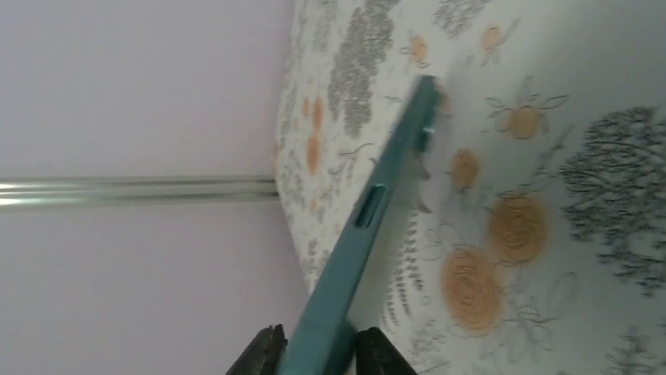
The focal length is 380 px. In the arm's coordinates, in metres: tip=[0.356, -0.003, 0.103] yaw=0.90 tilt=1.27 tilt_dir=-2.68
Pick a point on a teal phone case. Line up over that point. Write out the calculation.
Teal phone case: at (359, 233)
Spot straight below the gripper: (594, 310)
Gap right in the image: about 0.002 m
Gap up in the image: about 0.027 m
Image right, in the arm's axes = (cos(yaw), sin(yaw)) = (cos(0.90), sin(0.90)) = (0.622, 0.783)
Image up, in the arm's axes = (-sin(yaw), cos(yaw)) = (-0.783, 0.622)
Move = gap right * image right + gap up * image up = 0.002 * (0.622, 0.783) + 0.027 * (-0.783, 0.622) = (-0.020, 0.018) m
New position = tip + move = (0.356, -0.003) + (-0.020, 0.018) = (0.336, 0.015) m
Distance to move = sqrt((-0.020)^2 + 0.018^2) = 0.027 m
Lined up already (within 0.02 m)? 0.027 >= 0.02, so no
